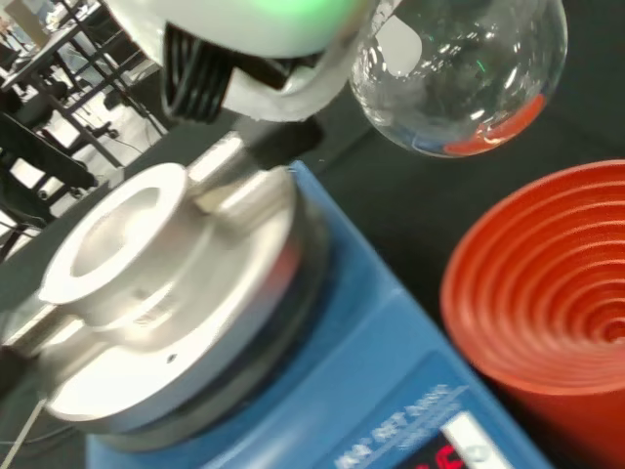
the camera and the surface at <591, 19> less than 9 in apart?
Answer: No
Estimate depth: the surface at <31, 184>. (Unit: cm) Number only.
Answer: 320.7
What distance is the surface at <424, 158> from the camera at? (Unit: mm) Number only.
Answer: 379
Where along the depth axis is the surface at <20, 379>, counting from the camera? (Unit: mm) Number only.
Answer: 255
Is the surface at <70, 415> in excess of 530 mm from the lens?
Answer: No
